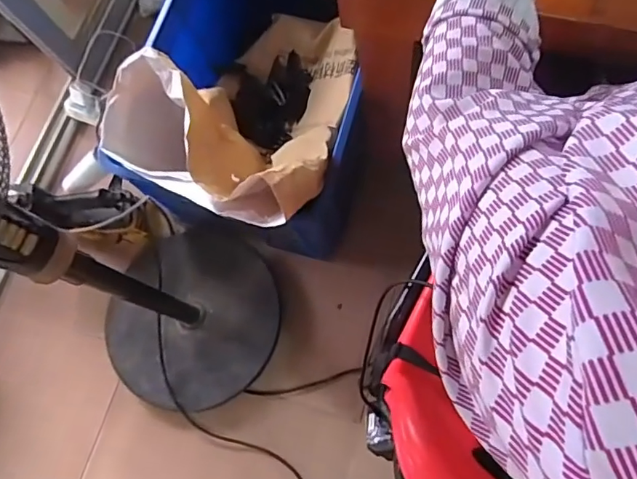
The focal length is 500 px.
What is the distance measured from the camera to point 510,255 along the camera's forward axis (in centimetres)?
20.2

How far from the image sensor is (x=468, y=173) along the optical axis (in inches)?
10.27

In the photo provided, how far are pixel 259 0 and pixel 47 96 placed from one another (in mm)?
592

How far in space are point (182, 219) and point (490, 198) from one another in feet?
3.07

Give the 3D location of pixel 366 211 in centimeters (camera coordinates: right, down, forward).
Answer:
(9.7, -5.6, 99.4)

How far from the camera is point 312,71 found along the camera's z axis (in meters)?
1.06

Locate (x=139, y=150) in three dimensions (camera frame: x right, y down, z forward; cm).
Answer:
(-30.8, -15.4, 86.5)

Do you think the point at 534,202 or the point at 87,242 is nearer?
the point at 534,202

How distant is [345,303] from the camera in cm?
102.7

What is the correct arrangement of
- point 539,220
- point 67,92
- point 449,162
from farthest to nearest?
1. point 67,92
2. point 449,162
3. point 539,220

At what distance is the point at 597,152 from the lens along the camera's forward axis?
0.21m

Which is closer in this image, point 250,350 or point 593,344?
point 593,344

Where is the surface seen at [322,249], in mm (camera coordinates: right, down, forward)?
(9, 20, 1037)

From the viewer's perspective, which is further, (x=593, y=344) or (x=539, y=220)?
(x=539, y=220)

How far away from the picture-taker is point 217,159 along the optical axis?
2.512 ft

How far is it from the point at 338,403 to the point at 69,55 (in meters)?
0.94

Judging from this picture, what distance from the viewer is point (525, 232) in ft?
0.67

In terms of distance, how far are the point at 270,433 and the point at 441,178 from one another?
82.5 cm

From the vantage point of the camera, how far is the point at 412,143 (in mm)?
327

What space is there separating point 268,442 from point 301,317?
0.802ft

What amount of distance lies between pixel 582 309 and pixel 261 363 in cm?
91.6

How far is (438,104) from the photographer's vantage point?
1.049ft

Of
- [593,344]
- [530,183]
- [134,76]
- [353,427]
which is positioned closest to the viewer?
[593,344]
